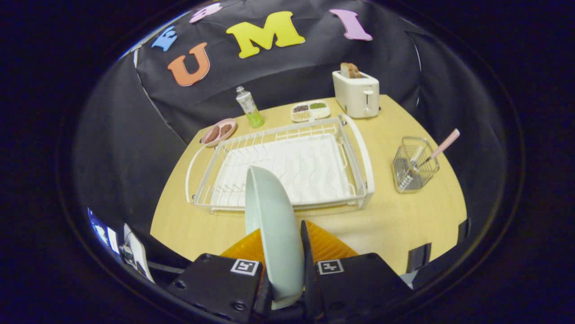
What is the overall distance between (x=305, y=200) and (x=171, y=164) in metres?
1.039

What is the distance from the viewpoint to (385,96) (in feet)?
1.879

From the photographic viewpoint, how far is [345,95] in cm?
42.8

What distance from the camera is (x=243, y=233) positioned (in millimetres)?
278

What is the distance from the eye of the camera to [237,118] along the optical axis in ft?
2.473

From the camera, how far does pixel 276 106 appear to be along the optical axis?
29.63 inches

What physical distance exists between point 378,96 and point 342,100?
0.152 m

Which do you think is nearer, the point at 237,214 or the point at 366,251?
the point at 366,251

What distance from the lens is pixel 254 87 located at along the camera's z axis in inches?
25.53

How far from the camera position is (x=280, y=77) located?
607 millimetres

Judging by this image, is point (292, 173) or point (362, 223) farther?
point (292, 173)

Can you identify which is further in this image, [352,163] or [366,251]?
[352,163]

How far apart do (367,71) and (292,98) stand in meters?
0.475

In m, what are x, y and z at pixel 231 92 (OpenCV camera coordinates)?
(-0.337, -0.470, 0.656)

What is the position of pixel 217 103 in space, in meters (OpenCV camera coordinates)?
(-0.442, -0.425, 0.701)

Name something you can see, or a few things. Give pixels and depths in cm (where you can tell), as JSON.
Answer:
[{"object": "small clear wire basket", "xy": [411, 167]}, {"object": "pink bowl", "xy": [218, 132], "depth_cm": 64.9}, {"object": "pale plate", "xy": [272, 225]}, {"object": "divided snack tray", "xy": [310, 110], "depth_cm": 58.9}, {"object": "cream toaster", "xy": [357, 93], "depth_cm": 37.5}, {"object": "pink handle", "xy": [442, 146]}]

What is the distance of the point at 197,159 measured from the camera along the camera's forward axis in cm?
56.5

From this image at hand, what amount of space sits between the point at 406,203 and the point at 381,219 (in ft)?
0.245
